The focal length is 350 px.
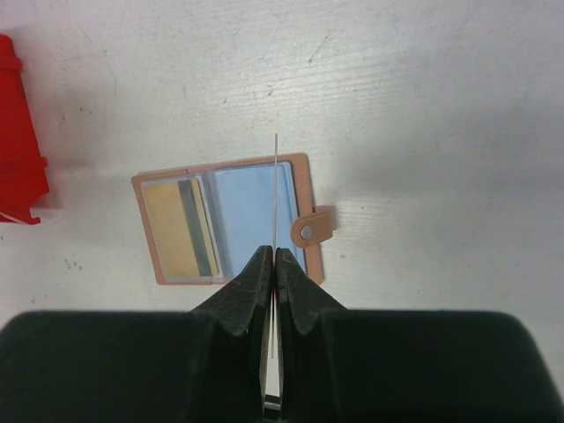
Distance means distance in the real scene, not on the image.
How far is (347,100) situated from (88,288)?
32.5cm

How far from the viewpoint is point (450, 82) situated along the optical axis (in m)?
0.212

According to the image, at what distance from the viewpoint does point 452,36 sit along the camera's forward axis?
206mm

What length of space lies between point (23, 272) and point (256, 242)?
12.04 inches

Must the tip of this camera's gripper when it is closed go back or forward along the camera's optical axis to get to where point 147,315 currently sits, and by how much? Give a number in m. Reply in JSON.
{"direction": "back", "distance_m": 0.116}

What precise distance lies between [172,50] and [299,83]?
105 millimetres

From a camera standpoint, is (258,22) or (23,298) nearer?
(258,22)

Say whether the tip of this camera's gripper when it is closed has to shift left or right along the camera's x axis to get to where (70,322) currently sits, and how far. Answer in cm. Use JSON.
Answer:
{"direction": "left", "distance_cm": 1.7}

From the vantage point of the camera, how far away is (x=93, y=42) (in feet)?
0.937

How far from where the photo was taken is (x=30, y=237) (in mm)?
376

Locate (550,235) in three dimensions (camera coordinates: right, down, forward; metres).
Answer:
(0.171, 0.016, 0.217)

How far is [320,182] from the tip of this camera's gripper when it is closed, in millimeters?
118

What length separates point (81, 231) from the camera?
0.348 m

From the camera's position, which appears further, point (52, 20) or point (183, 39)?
point (52, 20)

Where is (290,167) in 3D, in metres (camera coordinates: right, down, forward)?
(0.008, -0.031, 0.256)

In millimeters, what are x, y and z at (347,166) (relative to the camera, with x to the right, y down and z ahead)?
(48, -31, 246)

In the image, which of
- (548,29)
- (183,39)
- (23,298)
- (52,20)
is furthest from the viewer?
(23,298)

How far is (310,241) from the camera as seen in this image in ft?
0.763

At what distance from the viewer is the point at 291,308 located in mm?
80

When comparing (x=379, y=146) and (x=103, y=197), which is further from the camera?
(x=103, y=197)

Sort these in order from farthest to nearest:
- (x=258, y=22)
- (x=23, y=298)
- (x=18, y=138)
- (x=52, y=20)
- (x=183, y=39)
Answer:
(x=23, y=298), (x=18, y=138), (x=52, y=20), (x=183, y=39), (x=258, y=22)

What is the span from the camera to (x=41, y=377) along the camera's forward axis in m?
0.029

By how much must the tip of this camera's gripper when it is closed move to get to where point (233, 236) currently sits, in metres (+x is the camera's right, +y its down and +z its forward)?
(-0.035, 0.003, 0.133)

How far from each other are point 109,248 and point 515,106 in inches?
13.88

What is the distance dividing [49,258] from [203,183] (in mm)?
223

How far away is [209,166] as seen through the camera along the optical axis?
280 mm

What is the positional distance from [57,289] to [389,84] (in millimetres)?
396
